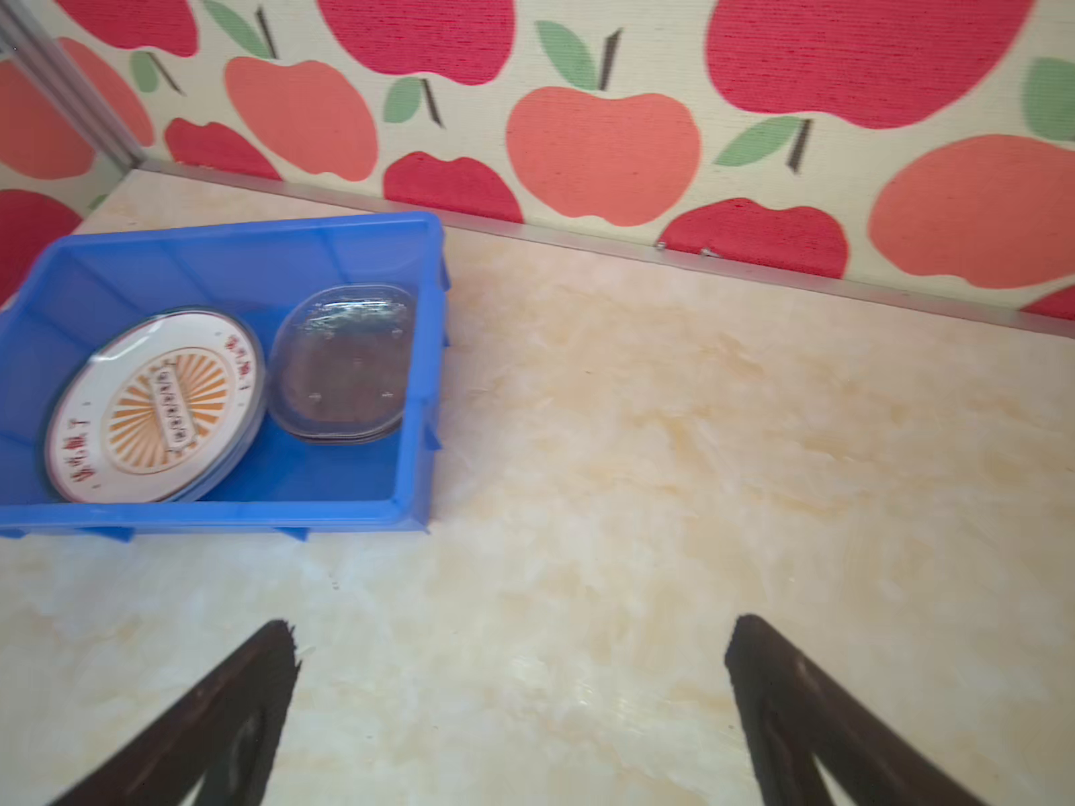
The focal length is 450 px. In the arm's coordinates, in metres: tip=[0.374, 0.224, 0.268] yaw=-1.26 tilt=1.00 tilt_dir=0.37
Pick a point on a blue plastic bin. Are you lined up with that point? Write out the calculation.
Blue plastic bin: pixel (246, 270)
Where the gripper would land, going straight down: (541, 659)
Error right in the image ≈ -0.265 m
Error up in the image ≈ 0.304 m
Image right, in the arm's axes = (cos(yaw), sin(yaw)) = (cos(-1.26), sin(-1.26)) = (0.306, -0.952)
Image up, in the arm's axes = (-sin(yaw), cos(yaw)) = (0.952, 0.306)
Move = error right × image right + error up × image up = -0.265 × (0.306, -0.952) + 0.304 × (0.952, 0.306) = (0.208, 0.345) m
Goal = tip + move = (0.374, 0.224) + (0.208, 0.345) = (0.582, 0.569) m
Distance to move = √(0.208² + 0.345²) = 0.403 m
Lined up (within 0.02 m)? 0.403 ≥ 0.02, so no
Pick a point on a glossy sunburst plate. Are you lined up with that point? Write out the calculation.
Glossy sunburst plate: pixel (156, 418)
Where the gripper would land, going straight down: (541, 659)
Error right in the image ≈ -0.328 m
Error up in the image ≈ 0.176 m
Image right, in the arm's axes = (cos(yaw), sin(yaw)) = (cos(-1.26), sin(-1.26)) = (0.306, -0.952)
Image up, in the arm's axes = (-sin(yaw), cos(yaw)) = (0.952, 0.306)
Move = error right × image right + error up × image up = -0.328 × (0.306, -0.952) + 0.176 × (0.952, 0.306) = (0.067, 0.366) m
Goal = tip + move = (0.374, 0.224) + (0.067, 0.366) = (0.441, 0.590) m
Distance to move = √(0.067² + 0.366²) = 0.372 m
Lined up (within 0.02 m)? 0.372 ≥ 0.02, so no
